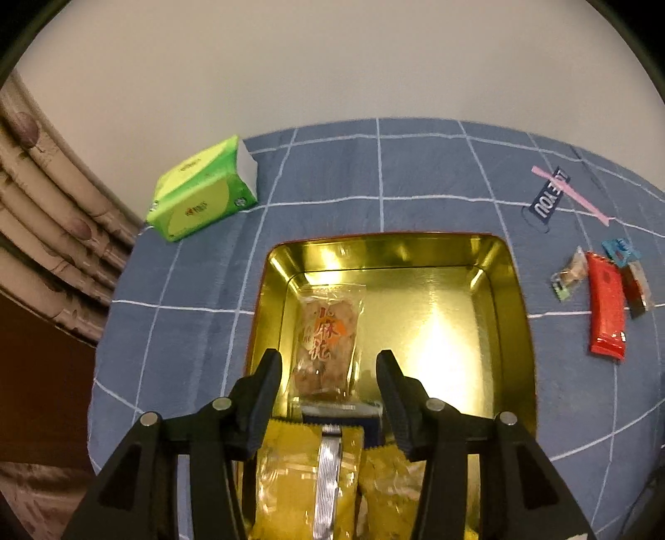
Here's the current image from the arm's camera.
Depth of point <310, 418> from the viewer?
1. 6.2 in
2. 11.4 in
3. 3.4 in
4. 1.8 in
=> 1
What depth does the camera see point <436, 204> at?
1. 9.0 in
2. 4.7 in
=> 1
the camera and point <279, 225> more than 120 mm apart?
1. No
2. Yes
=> 2
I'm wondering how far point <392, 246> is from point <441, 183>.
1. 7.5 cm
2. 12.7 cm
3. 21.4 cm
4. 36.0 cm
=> 2
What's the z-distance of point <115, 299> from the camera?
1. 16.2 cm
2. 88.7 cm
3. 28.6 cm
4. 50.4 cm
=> 3
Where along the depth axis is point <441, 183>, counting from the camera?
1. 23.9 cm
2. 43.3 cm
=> 1
